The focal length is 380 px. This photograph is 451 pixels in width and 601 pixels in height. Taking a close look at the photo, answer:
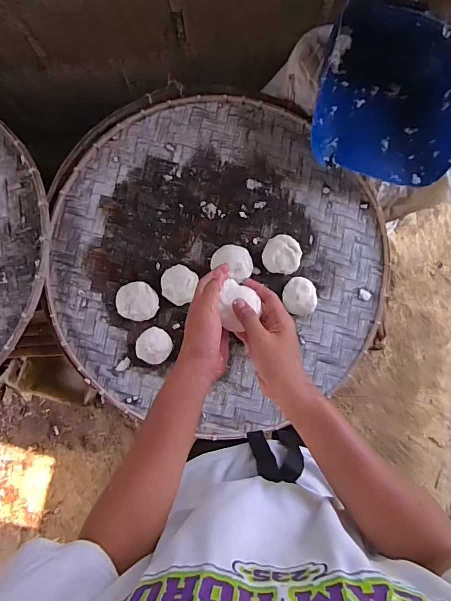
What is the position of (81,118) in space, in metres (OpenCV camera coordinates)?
(-0.406, -0.511, 1.062)

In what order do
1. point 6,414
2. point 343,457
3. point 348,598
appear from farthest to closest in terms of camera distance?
point 6,414, point 343,457, point 348,598

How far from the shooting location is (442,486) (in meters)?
1.34

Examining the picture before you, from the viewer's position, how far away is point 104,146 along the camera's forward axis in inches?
32.39

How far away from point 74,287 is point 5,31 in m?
0.55

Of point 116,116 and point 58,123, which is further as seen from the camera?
point 58,123

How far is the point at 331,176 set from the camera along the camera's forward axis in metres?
0.82

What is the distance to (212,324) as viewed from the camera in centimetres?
45.2

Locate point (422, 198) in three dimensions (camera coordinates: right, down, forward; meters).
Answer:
(0.483, -0.249, 0.924)

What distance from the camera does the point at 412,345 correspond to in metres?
1.37

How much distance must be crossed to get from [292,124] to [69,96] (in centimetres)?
60.1

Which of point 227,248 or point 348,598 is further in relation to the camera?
point 227,248

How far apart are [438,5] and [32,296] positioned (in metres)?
1.07

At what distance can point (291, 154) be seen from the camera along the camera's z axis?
0.82 m

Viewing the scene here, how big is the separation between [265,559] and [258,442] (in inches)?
13.54

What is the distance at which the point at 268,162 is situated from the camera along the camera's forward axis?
0.82 meters

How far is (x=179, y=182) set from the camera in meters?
0.81

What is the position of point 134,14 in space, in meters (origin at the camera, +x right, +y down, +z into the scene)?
(-0.187, -0.589, 0.778)

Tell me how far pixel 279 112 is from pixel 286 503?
765 millimetres

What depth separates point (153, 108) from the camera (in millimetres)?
829

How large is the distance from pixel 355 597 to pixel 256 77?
106.5 centimetres

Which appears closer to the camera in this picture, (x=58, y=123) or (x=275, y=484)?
(x=275, y=484)

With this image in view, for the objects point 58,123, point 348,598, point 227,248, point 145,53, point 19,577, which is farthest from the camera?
point 58,123
